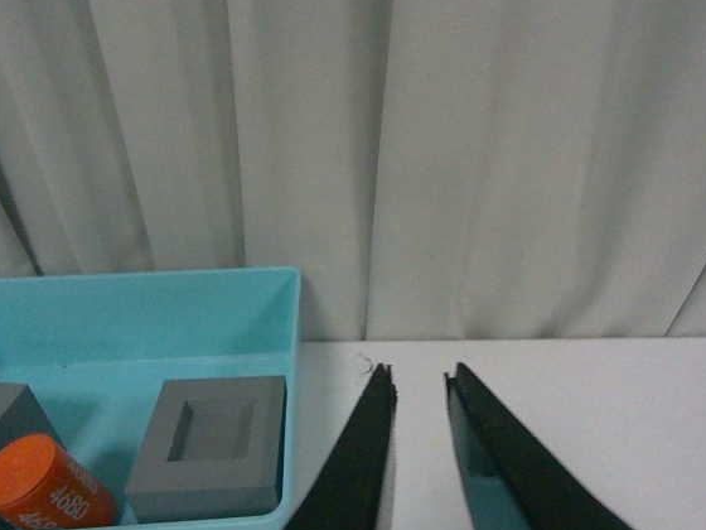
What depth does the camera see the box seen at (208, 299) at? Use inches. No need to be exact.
18 inches
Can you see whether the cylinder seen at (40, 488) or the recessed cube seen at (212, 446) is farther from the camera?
The recessed cube
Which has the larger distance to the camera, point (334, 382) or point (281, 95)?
Point (334, 382)
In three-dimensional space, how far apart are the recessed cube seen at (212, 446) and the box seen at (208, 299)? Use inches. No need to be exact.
6 inches
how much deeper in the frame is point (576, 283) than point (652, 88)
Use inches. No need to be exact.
5 inches
